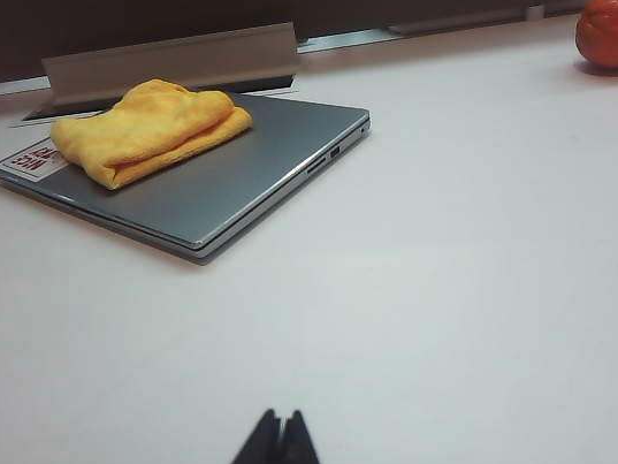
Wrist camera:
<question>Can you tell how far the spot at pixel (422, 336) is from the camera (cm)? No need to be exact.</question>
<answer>28 cm.</answer>
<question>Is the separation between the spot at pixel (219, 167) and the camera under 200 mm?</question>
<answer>No.</answer>
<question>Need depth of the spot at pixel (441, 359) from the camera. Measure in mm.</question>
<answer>262 mm.</answer>
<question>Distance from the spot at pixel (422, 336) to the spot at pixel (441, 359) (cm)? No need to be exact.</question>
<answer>2 cm.</answer>
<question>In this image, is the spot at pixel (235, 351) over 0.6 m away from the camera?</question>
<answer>No.</answer>
